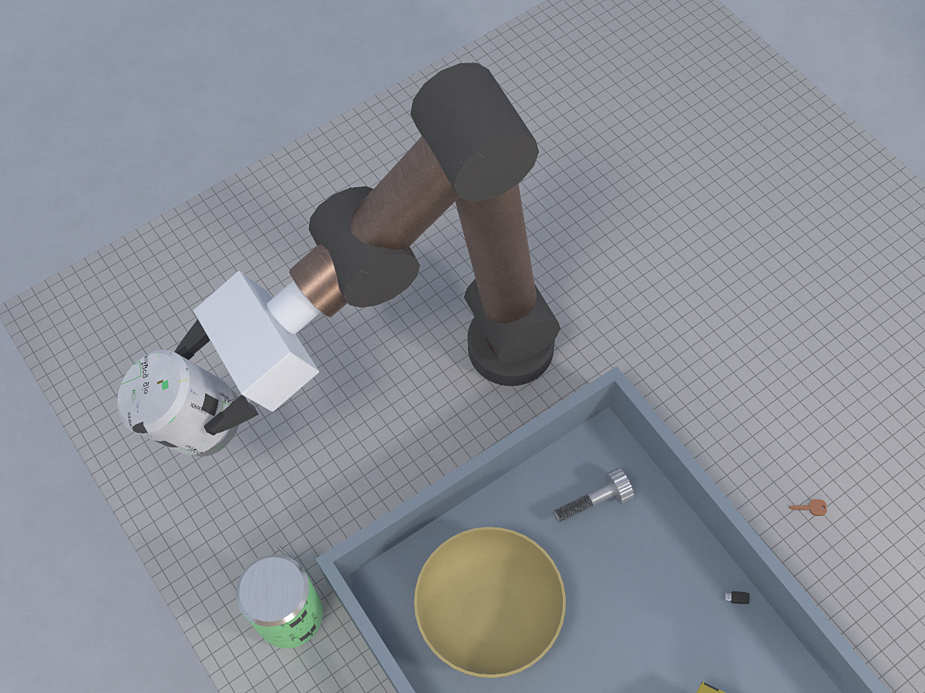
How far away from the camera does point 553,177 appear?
1.46m

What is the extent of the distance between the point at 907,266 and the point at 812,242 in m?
0.12

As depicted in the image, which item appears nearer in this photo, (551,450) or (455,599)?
(455,599)

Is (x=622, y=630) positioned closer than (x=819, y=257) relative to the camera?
Yes

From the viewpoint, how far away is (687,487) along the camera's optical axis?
121.9 cm

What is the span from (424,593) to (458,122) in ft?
1.71

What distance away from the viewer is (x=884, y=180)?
1.45 m

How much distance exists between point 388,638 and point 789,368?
0.58m

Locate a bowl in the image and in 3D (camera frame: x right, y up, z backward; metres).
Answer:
(489, 602), at (0.030, -0.280, -1.194)

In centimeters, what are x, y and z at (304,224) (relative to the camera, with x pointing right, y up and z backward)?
(-20.9, 16.1, -143.8)

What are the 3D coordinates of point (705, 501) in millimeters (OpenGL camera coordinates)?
(266, -170, -1192)

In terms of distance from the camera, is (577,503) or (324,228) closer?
(324,228)

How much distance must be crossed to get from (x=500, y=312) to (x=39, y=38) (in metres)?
1.77

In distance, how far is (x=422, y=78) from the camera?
1547 millimetres

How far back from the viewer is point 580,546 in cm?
122.4

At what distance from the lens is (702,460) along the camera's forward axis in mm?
1271

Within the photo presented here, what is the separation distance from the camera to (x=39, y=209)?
2.27 metres

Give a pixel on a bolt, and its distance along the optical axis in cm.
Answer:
[596,497], 122.3 cm

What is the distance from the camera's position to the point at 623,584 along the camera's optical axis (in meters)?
1.20
